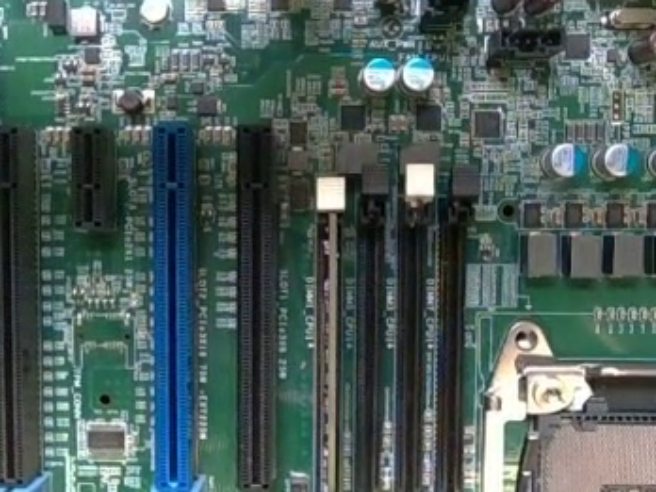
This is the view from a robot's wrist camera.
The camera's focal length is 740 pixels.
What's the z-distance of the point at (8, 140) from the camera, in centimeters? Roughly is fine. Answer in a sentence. Measured from the camera, the point at (8, 140) is 18 cm away.
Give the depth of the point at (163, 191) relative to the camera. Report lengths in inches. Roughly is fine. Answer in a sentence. From where the picture was taken, the point at (163, 191) is about 7 in away.
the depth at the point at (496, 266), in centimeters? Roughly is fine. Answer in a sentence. The distance from the camera to the point at (496, 266) is 19 cm.
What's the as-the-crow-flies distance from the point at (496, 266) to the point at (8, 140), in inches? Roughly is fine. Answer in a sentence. The vector from the point at (496, 266) to the point at (8, 140) has a length of 5 in.
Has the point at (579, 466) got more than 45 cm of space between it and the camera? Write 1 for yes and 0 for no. 0
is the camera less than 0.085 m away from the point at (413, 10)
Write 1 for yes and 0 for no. 0
